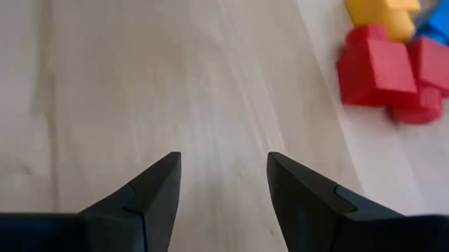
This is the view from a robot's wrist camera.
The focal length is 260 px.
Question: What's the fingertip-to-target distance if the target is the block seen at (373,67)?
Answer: It's 5.0 in.

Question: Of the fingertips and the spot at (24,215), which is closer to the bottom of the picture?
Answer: The spot at (24,215) is closer to the bottom edge than the fingertips.

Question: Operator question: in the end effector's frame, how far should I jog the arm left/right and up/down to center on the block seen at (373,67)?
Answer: Go 4.1 in to the right and 1.1 in up.

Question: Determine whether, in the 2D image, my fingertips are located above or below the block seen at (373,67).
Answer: In the 2D image, the fingertips are below the block seen at (373,67).

